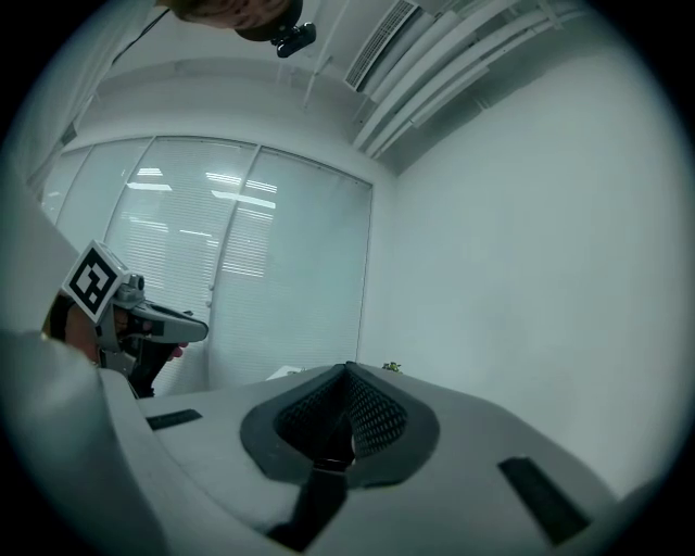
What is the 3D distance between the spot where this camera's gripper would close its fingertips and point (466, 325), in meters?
0.996

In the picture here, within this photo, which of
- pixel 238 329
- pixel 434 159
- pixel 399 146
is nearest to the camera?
pixel 238 329

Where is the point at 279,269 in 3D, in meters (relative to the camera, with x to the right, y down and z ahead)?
(-0.472, -0.101, 1.102)

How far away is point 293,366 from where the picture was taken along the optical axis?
1080 millimetres

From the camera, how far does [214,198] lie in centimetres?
92.3

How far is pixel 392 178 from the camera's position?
5.420 feet

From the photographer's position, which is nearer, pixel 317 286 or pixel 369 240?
pixel 317 286

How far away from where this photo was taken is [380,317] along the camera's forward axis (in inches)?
54.88

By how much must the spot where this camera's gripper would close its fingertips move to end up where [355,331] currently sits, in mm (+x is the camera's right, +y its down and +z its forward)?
(79, 335, 1201)

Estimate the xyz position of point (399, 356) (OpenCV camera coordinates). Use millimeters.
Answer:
(417, 578, 1216)

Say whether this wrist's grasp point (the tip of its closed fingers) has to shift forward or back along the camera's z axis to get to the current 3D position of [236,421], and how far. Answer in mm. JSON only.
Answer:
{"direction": "back", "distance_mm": 64}

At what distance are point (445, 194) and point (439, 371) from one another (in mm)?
1254

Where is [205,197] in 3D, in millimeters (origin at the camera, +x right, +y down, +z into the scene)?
(-1028, -637, 893)

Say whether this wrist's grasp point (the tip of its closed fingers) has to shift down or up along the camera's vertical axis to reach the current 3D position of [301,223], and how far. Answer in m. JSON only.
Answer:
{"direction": "up", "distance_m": 0.524}

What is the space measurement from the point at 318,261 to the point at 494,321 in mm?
1183

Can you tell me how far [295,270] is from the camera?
1151mm

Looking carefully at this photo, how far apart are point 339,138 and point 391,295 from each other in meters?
1.734

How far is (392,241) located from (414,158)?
3.208 feet

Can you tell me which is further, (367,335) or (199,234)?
(367,335)

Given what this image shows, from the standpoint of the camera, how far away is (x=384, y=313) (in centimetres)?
141.4

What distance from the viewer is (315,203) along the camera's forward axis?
4.131ft

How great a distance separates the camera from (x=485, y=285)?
736 millimetres

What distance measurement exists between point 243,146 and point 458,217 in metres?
1.795

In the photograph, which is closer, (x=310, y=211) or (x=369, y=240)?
(x=310, y=211)

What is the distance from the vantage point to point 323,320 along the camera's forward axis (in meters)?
1.204

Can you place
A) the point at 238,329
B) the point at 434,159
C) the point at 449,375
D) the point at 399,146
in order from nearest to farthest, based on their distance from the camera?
the point at 449,375, the point at 238,329, the point at 434,159, the point at 399,146

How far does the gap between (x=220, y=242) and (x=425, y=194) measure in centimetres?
163.6
